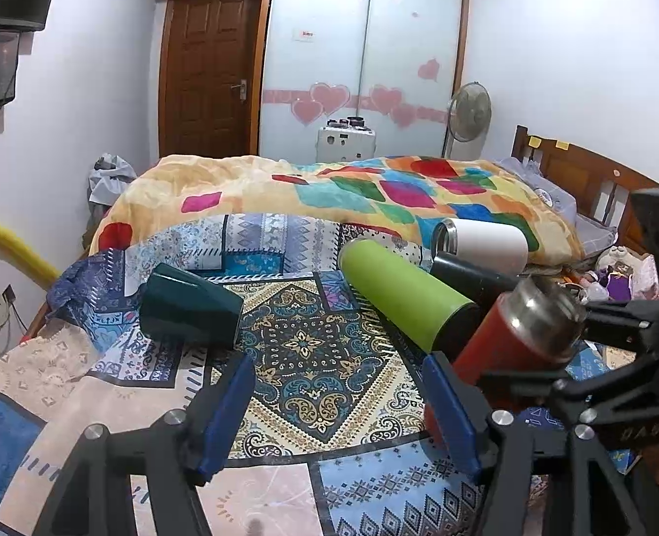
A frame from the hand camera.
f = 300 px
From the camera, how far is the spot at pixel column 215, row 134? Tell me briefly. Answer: Approximately 93.9 inches.
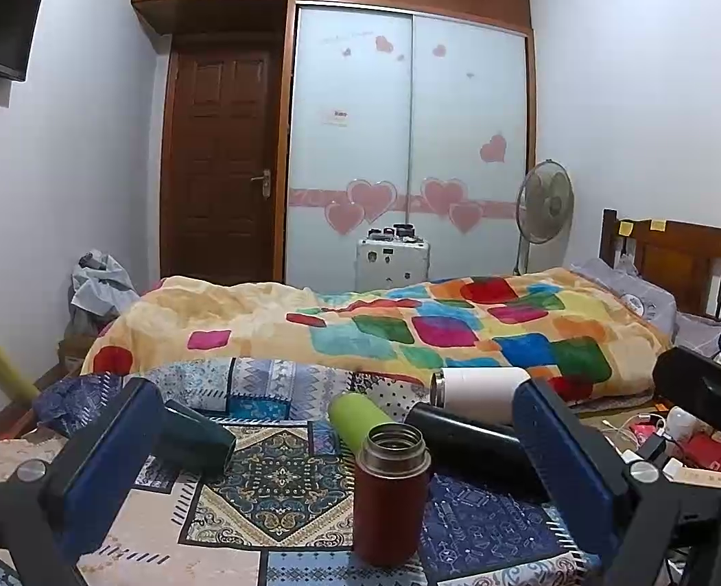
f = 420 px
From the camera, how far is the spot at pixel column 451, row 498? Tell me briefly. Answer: Approximately 16.3 inches.
